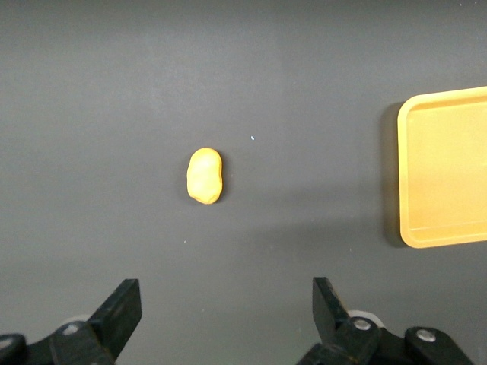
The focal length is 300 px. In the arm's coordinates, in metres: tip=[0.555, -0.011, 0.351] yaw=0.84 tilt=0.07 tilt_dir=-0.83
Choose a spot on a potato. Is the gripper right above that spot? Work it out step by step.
Potato: at (205, 184)
Going straight down, the gripper lands at: (241, 187)
Offset right in the image ~ -0.057 m
Offset up in the image ~ 0.014 m
Image right, in the arm's axes = (cos(yaw), sin(yaw)) = (cos(0.84), sin(0.84)) = (0.667, 0.745)
Image up, in the arm's axes = (-sin(yaw), cos(yaw)) = (-0.745, 0.667)
Move = offset right * image right + offset up * image up = -0.057 * (0.667, 0.745) + 0.014 * (-0.745, 0.667) = (-0.048, -0.033) m
Target = tip + move = (0.555, -0.011) + (-0.048, -0.033) = (0.507, -0.044) m
Length of the move = sqrt((-0.048)**2 + (-0.033)**2) = 0.058 m
Lined up (within 0.02 m)? 0.058 >= 0.02, so no
